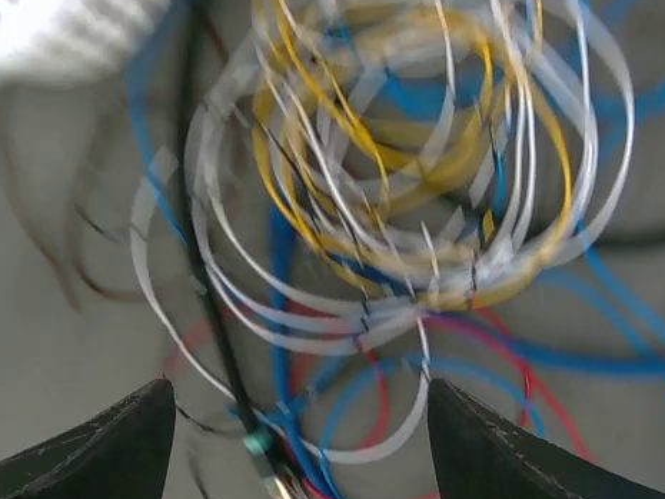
Q: Hey, is the hand aimed at the white basket at x=7, y=32 to within about 0.05 metres? True or false?
A: false
Q: How far back from the lens is the white basket at x=7, y=32?
A: 0.166 metres
